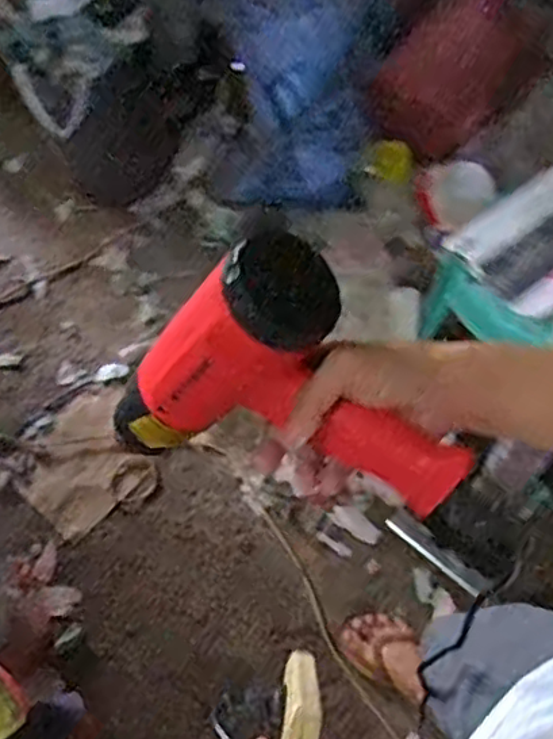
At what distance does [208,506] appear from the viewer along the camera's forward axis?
1550 mm

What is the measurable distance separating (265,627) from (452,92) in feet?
3.69

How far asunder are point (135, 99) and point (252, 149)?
272 mm

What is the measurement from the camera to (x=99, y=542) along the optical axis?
1.52 metres

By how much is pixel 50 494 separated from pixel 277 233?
0.80m

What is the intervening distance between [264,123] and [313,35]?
239 mm

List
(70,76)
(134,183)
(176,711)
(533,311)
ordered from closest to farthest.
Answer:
(533,311) → (176,711) → (70,76) → (134,183)

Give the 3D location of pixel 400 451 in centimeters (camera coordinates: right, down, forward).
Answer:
(7.5, 5.0, 46.7)

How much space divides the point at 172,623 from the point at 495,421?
1.12 m

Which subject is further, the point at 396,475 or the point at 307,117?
the point at 307,117

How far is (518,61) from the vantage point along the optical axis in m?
1.43

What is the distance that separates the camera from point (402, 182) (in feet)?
5.66

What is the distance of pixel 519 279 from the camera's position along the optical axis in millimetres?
1123

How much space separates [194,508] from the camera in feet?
5.12

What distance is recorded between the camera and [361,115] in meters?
1.63

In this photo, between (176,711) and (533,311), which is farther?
(176,711)

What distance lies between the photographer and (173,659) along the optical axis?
1.42 m

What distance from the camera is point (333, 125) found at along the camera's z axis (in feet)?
5.44

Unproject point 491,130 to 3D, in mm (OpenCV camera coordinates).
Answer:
(464, -515, 1687)

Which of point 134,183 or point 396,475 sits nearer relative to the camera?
point 396,475

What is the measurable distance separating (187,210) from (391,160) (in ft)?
1.58

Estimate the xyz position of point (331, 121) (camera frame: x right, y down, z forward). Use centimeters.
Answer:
(11.7, -52.7, 165.4)

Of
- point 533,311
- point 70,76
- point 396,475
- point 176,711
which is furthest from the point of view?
point 70,76
